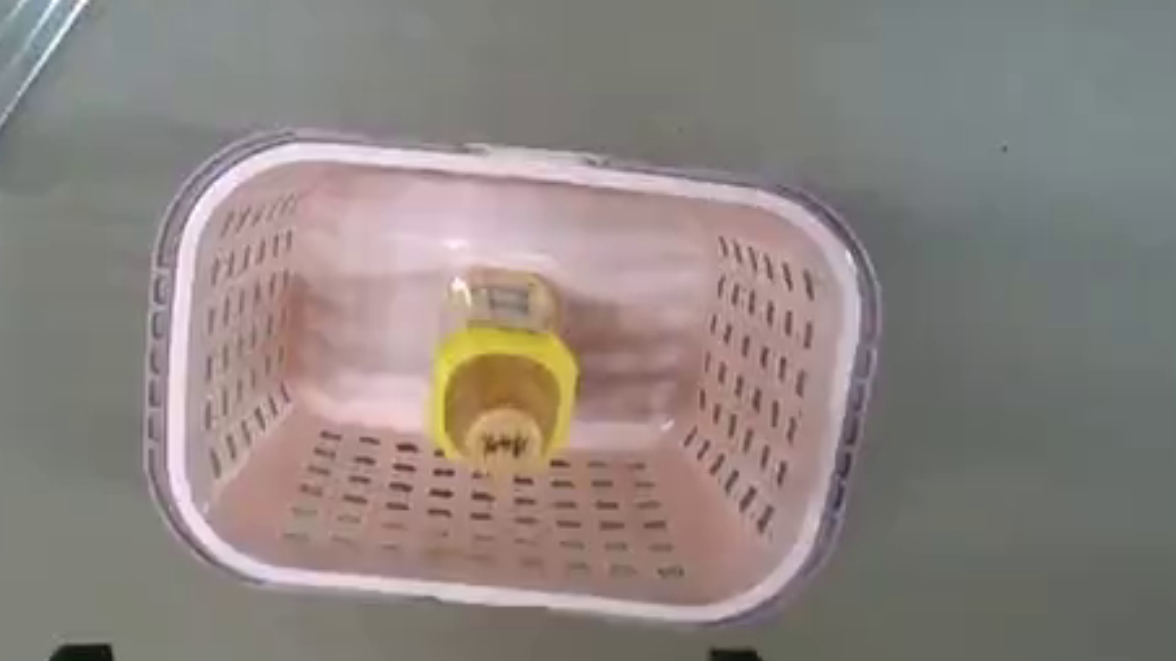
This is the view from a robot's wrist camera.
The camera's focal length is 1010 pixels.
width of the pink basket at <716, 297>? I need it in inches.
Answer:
7.8 in
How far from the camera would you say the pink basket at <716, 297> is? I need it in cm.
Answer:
56.2 cm
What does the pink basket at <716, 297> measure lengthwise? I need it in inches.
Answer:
11.7 in
